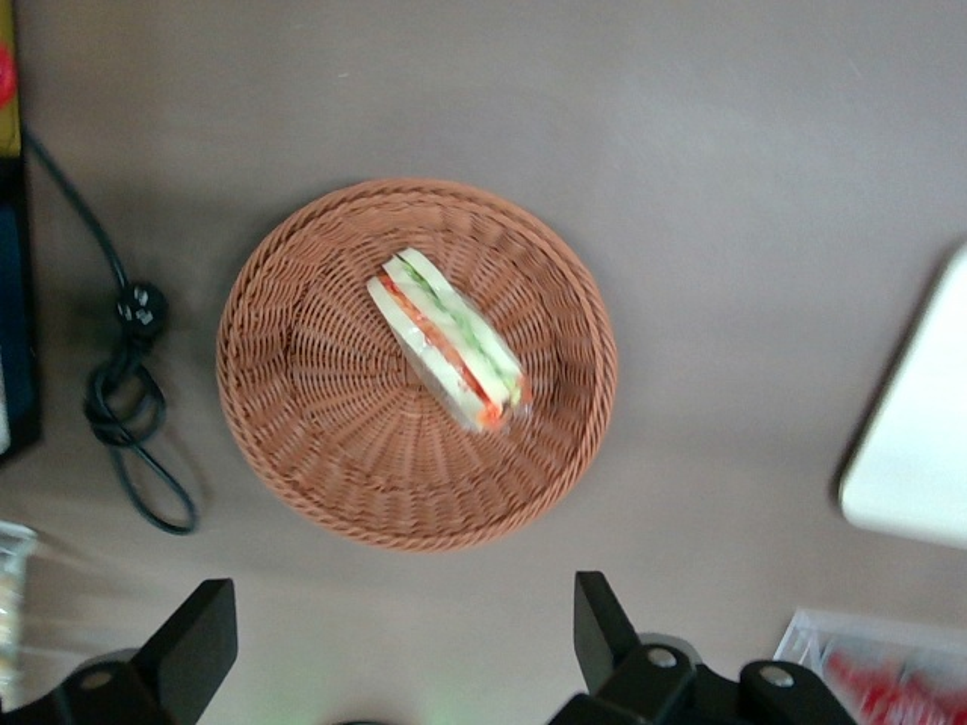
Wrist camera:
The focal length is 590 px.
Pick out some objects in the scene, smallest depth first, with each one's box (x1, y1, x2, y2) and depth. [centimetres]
1. wrapped sandwich: [367, 249, 532, 430]; 38.6 cm
2. black and yellow box: [0, 0, 39, 462]; 44.2 cm
3. brown wicker basket: [218, 178, 616, 551]; 47.8 cm
4. black power cable: [24, 128, 198, 535]; 48.5 cm
5. clear plastic package: [775, 610, 967, 725]; 62.1 cm

